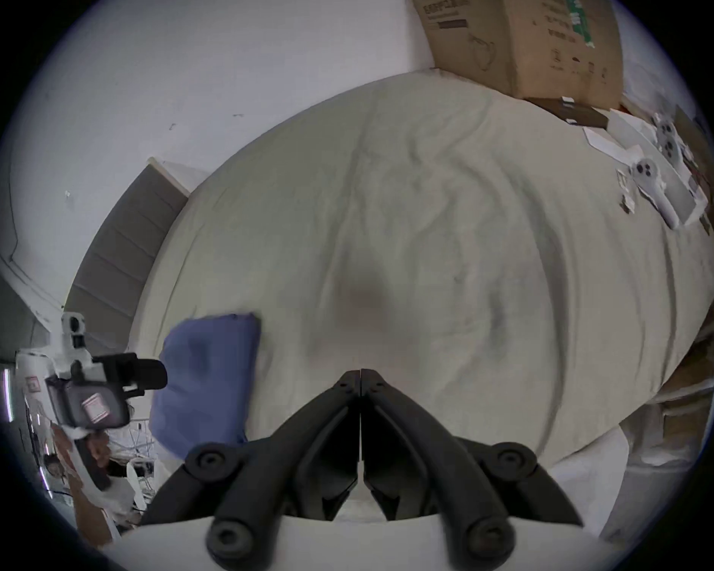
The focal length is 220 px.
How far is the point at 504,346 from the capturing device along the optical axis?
13.6 cm

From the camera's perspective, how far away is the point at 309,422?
0.062m

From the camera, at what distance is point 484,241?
180 mm

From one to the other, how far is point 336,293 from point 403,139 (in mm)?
289

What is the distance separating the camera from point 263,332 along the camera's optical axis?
23.2 cm

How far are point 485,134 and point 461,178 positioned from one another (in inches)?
5.34

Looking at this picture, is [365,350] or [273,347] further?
[273,347]

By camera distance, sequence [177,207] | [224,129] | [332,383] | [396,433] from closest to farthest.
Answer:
[396,433], [332,383], [224,129], [177,207]

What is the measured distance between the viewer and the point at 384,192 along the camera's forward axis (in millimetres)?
259

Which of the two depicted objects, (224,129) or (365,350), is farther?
(224,129)

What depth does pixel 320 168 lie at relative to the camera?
35.7 cm

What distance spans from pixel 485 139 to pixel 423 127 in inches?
4.69

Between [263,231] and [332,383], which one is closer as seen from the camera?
[332,383]

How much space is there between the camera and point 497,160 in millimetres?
216

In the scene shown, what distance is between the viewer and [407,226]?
22.1 cm

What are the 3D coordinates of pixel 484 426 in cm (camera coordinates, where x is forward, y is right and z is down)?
(11.6, 9.2, 10.3)

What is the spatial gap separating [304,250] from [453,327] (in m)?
0.196

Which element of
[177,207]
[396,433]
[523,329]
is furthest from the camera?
[177,207]

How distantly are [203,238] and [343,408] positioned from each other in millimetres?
568

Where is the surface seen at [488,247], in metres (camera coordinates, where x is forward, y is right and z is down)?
(0.176, 0.123, -0.036)

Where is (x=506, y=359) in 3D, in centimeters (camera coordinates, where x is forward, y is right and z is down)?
(13.2, 11.3, 5.7)

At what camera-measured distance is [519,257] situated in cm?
15.9

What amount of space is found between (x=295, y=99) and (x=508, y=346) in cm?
112.5
